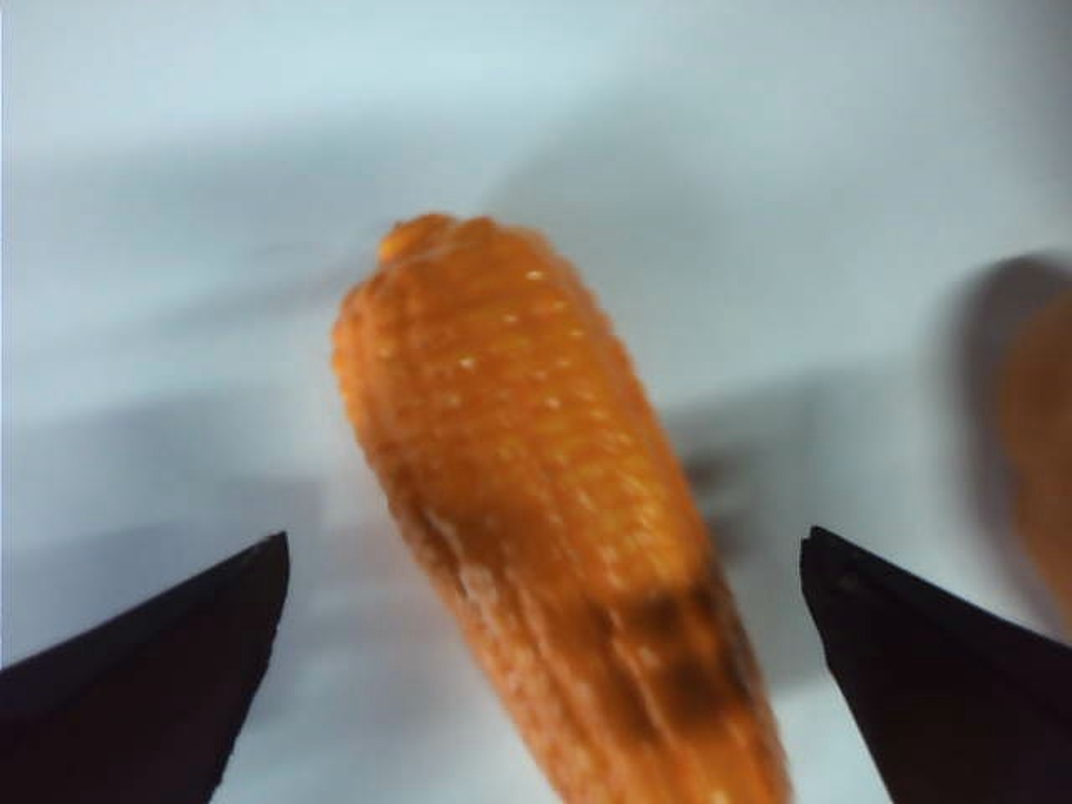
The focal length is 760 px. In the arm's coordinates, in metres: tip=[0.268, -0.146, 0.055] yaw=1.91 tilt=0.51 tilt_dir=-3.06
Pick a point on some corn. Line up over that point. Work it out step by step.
Corn: at (520, 453)
Where the gripper would land: (548, 557)
Error right in the picture ≈ -0.007 m
Error up in the picture ≈ 0.017 m
Picture right, in the arm's axes = (cos(yaw), sin(yaw)) = (cos(1.91), sin(1.91)) = (-0.333, 0.943)
Picture up, in the arm's axes = (-sin(yaw), cos(yaw)) = (-0.943, -0.333)
Move = error right × picture right + error up × picture up = -0.007 × (-0.333, 0.943) + 0.017 × (-0.943, -0.333) = (-0.014, -0.012) m
New position = tip + move = (0.268, -0.146) + (-0.014, -0.012) = (0.254, -0.158) m
Length of the move = √((-0.014)² + (-0.012)²) = 0.018 m
Already lined up (within 0.02 m)? 0.018 < 0.02, so yes
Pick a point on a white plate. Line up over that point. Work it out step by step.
White plate: at (788, 188)
Where the gripper would land: (548, 557)
Error right in the picture ≈ 0.062 m
Error up in the picture ≈ 0.083 m
Picture right, in the arm's axes = (cos(yaw), sin(yaw)) = (cos(1.91), sin(1.91)) = (-0.333, 0.943)
Picture up, in the arm's axes = (-sin(yaw), cos(yaw)) = (-0.943, -0.333)
Move = error right × picture right + error up × picture up = 0.062 × (-0.333, 0.943) + 0.083 × (-0.943, -0.333) = (-0.099, 0.031) m
New position = tip + move = (0.268, -0.146) + (-0.099, 0.031) = (0.169, -0.115) m
Length of the move = √((-0.099)² + 0.031²) = 0.104 m
Already lined up (within 0.02 m)? 0.104 ≥ 0.02, so no
